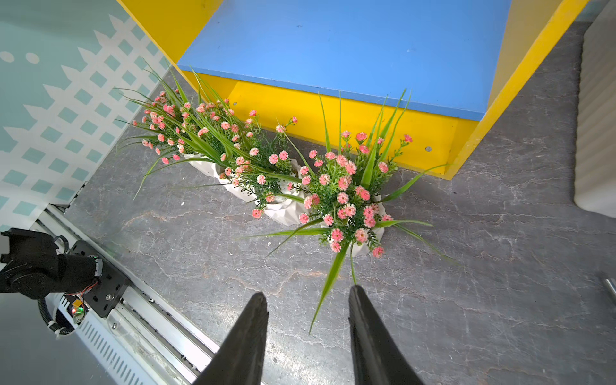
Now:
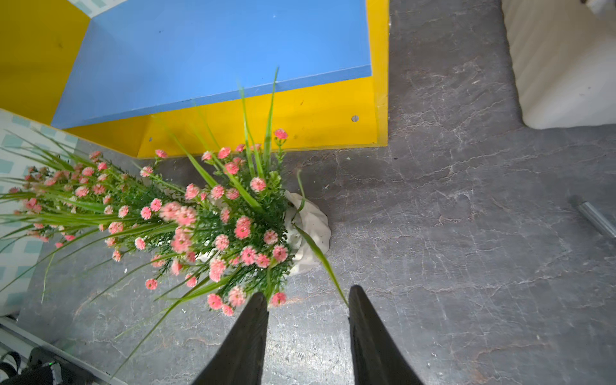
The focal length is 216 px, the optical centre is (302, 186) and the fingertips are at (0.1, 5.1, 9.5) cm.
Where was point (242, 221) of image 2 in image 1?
[360, 189]
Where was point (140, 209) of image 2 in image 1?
[266, 154]
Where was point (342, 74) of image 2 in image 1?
[455, 112]
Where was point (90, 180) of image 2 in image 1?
[223, 118]
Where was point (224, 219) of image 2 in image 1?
[342, 184]
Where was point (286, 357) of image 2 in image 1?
[317, 319]
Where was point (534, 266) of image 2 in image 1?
[555, 315]
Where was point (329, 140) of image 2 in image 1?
[400, 158]
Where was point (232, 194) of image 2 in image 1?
[350, 168]
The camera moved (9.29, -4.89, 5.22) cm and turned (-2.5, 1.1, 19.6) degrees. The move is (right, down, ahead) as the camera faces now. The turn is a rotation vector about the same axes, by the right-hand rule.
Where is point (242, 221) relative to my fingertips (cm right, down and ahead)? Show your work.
Same point in image 1: (360, 189)
Lens distortion: small
Corrected for the turn = (360, 189) rotated by (2.5, -1.1, -19.6) degrees = (352, 161)
Disparity in x = 352 - 242 = 110 px
Pixels from centre = 352 - 302 = 50 px
Depth = (focal length * move right - pixels from centre * move ahead) / disparity = (216 * 9.29 - 50 * 5.22) / 110 = (2006.64 - 261) / 110 = 1745.64 / 110 = 15.9 cm
Right of the camera ≈ -4.5 cm
Down from the camera ≈ 2.4 cm
From the fingertips = (right, down, depth) - fingertips = (-4.5, 2.4, 15.9) - (0.1, 5.1, 9.5) = (-4.6, -2.7, 6.4) cm
Between the fingers? no
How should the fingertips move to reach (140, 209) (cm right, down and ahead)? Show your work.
Same point in image 1: (266, 154)
Lens distortion: small
Corrected for the turn = (266, 154) rotated by (2.5, -1.1, -19.6) degrees = (251, 159)
Disparity in x = 251 - 140 = 111 px
Pixels from centre = 251 - 302 = -51 px
Depth = (focal length * move right - pixels from centre * move ahead) / disparity = (216 * 9.29 - (-51) * 5.22) / 111 = (2006.64 - (-266.22)) / 111 = 2272.86 / 111 = 20.5 cm
Right of the camera ≈ -15.5 cm
Down from the camera ≈ 2.0 cm
From the fingertips = (right, down, depth) - fingertips = (-15.5, 2.0, 20.5) - (0.1, 5.1, 9.5) = (-15.6, -3.1, 11.0) cm
Between the fingers? no
